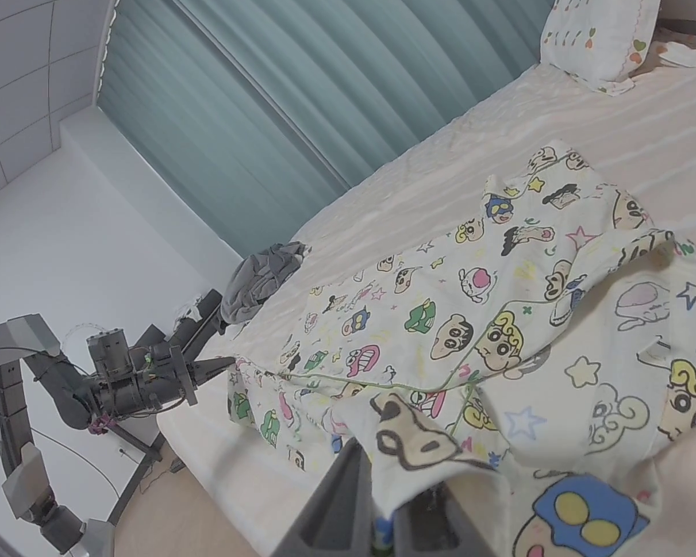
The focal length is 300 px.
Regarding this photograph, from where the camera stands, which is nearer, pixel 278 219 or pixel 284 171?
pixel 284 171

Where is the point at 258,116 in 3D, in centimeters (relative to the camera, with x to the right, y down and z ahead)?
(-60.9, -107.5, 182.2)

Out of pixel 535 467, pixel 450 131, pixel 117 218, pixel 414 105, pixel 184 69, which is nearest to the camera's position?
pixel 535 467

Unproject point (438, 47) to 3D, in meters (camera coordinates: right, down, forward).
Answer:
(0.416, -1.118, 1.178)

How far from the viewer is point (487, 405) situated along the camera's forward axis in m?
0.184

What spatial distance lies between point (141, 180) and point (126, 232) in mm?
541

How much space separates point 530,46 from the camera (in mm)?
1029

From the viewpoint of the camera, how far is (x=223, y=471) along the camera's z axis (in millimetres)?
393

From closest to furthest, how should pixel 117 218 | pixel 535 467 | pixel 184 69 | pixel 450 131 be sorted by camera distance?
1. pixel 535 467
2. pixel 450 131
3. pixel 184 69
4. pixel 117 218

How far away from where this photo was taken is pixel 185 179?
2.507 metres

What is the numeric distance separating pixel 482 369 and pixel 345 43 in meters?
1.722

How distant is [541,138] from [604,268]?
1.276 ft

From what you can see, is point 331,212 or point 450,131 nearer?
point 450,131

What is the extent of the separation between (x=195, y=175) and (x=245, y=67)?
45.00 inches

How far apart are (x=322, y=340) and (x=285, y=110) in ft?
5.752

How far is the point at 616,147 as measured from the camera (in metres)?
0.268

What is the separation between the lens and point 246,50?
60.14 inches

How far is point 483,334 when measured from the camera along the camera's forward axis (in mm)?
216

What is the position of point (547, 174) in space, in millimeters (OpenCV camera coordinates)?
(245, -131, 310)

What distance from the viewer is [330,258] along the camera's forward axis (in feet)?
2.672

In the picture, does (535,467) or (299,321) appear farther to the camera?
(299,321)

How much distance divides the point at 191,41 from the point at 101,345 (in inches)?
87.81

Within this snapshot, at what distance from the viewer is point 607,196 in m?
0.200
